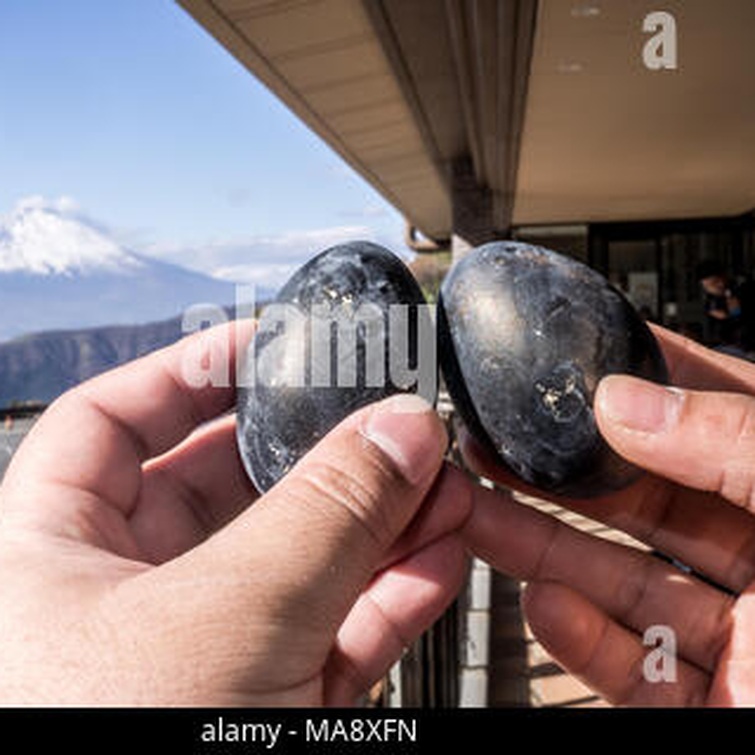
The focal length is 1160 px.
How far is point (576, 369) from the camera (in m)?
0.24
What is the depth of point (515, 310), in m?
0.24
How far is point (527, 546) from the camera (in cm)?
29.0
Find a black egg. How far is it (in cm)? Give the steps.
Position in the image: (541, 362)
Edge pixels: (491, 244), (593, 494)
Apparent size = √((593 − 491)² + (494 − 244)²) = 270 px
Actual size ≈ 5.6 cm
Distance from the camera = focal length × actual size / apparent size = 1160 × 5.6 / 270 = 24.1 cm
